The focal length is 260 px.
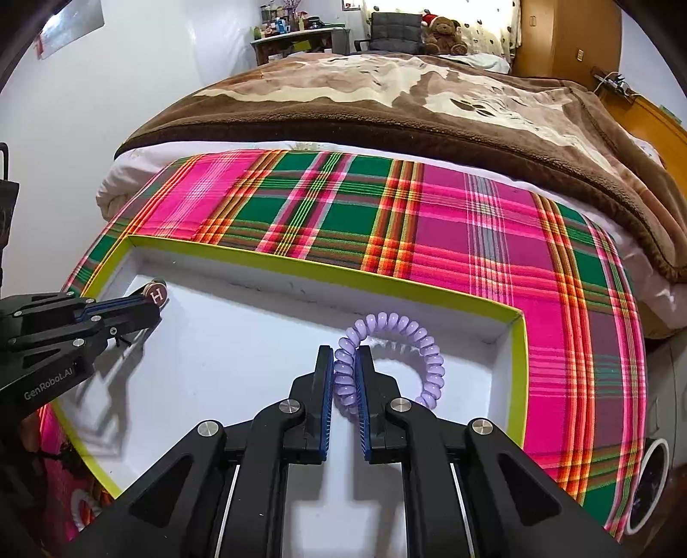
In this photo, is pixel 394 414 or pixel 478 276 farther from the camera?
pixel 478 276

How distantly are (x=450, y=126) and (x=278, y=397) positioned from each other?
0.385 m

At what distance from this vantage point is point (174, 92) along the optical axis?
103.3 centimetres

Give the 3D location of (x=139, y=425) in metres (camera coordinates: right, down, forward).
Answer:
(-0.123, 0.083, 0.109)

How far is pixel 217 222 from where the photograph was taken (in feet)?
0.662

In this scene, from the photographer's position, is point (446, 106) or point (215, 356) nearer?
point (215, 356)

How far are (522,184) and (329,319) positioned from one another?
326mm

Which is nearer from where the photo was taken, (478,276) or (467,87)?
(478,276)

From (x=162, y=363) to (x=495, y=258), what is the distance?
231 millimetres

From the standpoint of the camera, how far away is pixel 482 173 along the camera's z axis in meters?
0.287

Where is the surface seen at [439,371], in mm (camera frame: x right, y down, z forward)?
(47, 40, 116)

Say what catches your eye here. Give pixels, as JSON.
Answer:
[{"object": "lilac spiral coil hair tie", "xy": [396, 338]}]

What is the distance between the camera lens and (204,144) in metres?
0.404

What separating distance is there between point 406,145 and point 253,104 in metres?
0.448

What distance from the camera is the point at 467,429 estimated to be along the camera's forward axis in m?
0.061

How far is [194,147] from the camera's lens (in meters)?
0.399

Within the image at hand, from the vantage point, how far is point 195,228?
0.202 m

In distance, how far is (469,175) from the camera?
0.212m
